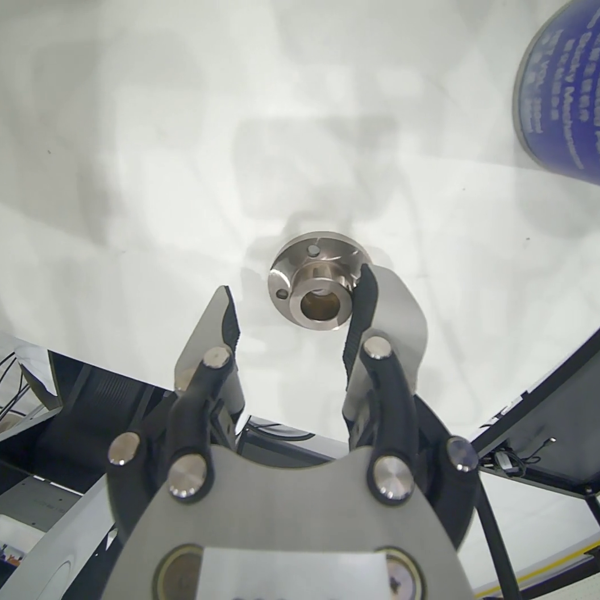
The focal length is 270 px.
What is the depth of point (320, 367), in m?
0.181
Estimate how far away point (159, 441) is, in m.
0.074
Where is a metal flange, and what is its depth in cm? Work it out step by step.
Position in the image: (315, 286)
Opposite edges: (297, 325), (334, 232)
Apparent size = sqrt((334 - 297)^2 + (325 - 232)^2) = 100 px
Physical size ≈ 4.8 cm
Distance from the camera = focal length * physical size / apparent size = 270 * 4.8 / 100 = 13.0 cm
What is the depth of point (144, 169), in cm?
12.6
